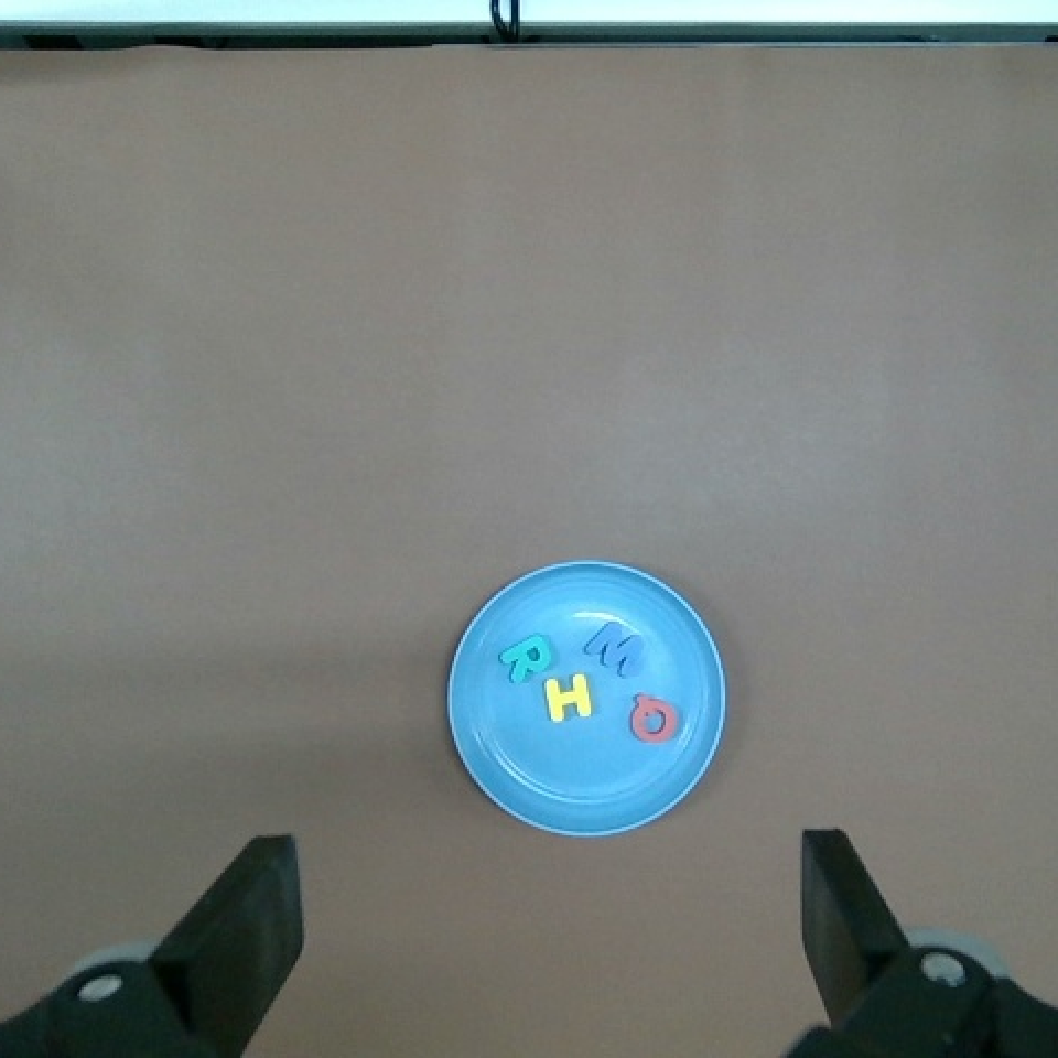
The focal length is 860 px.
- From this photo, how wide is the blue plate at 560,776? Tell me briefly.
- Around 0.200 m across.
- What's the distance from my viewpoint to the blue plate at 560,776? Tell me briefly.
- Estimated at 0.629 m.
